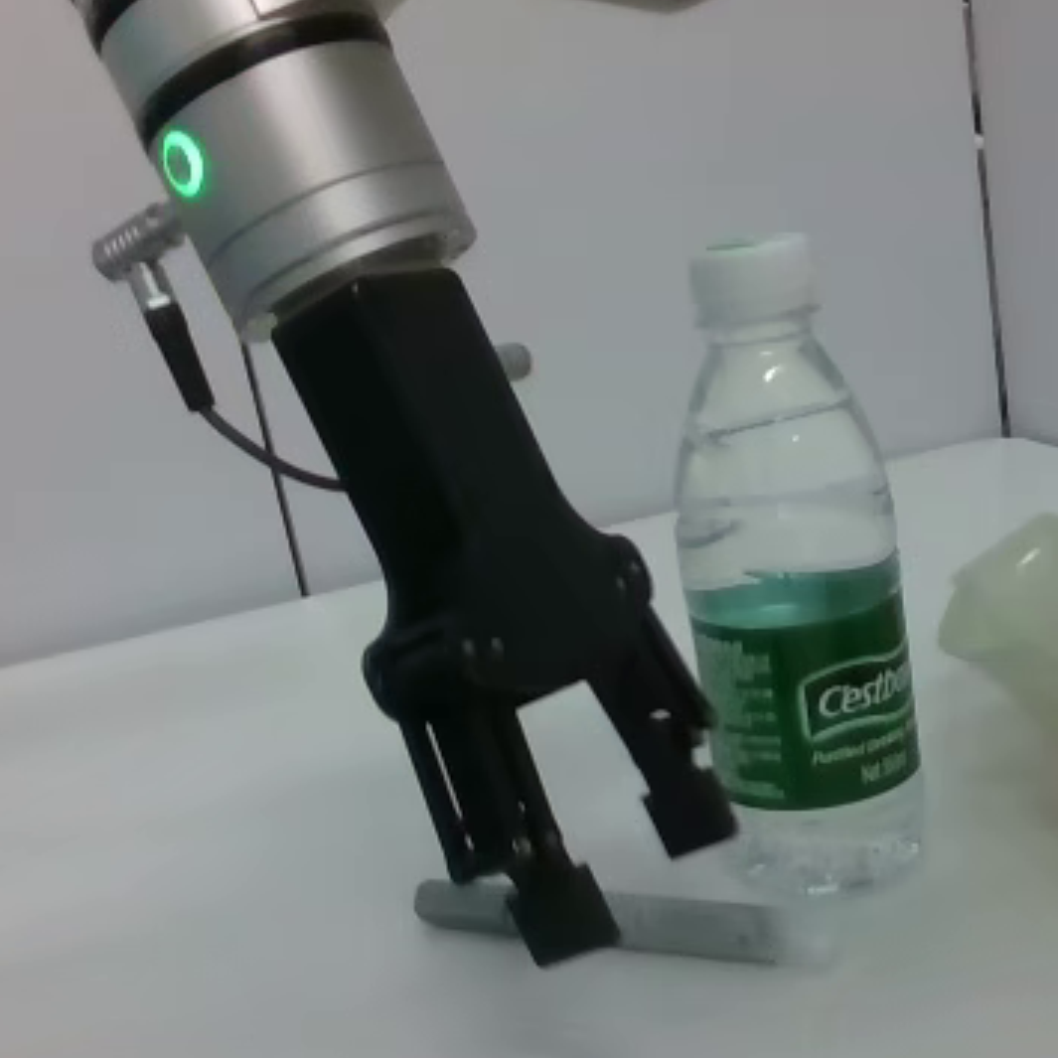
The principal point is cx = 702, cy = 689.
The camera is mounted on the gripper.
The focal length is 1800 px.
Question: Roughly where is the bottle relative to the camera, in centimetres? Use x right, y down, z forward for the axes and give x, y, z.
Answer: (2.1, -4.2, 47.0)

